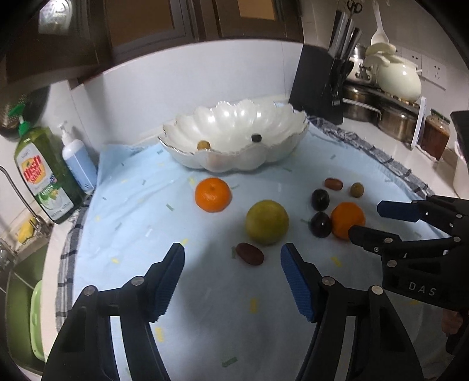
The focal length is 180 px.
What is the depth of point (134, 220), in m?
0.240
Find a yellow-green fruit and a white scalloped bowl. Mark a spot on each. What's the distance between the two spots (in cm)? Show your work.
Yellow-green fruit: at (266, 219), depth ≈ 17.4 cm
White scalloped bowl: at (228, 126), depth ≈ 41.8 cm
Gap in the image plane ≈ 20.3 cm
Depth gap = 41.8 - 17.4 = 24.4 cm
Straight-line distance = √(gap in the image plane² + depth gap²) = √(20.3² + 24.4²) = 31.7 cm
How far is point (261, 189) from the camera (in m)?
0.258
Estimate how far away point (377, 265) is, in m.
0.139
